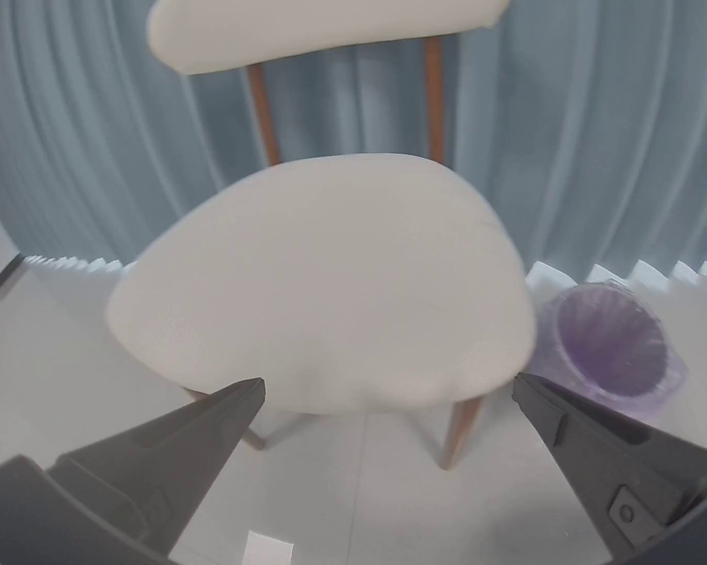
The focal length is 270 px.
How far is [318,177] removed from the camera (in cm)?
33.5

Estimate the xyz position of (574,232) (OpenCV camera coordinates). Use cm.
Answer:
(57.7, -11.7, 55.3)

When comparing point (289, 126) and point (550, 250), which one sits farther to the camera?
point (550, 250)

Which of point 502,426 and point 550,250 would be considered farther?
point 550,250

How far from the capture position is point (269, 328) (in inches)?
7.78

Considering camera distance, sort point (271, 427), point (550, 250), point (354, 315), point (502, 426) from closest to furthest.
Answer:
1. point (354, 315)
2. point (502, 426)
3. point (271, 427)
4. point (550, 250)

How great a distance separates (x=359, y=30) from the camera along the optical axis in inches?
10.64

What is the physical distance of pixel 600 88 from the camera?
12.48 inches

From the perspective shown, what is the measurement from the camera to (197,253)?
0.27m

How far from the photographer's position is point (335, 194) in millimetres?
298

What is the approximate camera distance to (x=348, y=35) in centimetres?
28.1

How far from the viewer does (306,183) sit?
1.073 ft

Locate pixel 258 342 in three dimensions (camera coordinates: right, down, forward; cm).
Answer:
(-6.9, 4.4, 19.1)

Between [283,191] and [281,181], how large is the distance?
0.102 feet

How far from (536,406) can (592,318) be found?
48.0 cm

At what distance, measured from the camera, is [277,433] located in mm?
531

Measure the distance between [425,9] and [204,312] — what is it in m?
0.41

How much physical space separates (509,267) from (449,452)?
1.058 feet

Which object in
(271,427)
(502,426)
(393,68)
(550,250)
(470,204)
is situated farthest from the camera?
(550,250)

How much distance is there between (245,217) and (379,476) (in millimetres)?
493

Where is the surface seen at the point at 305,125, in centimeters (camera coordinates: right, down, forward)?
(-10.0, -30.2, 46.8)

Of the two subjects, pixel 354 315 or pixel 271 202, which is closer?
pixel 354 315

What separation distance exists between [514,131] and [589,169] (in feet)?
0.72
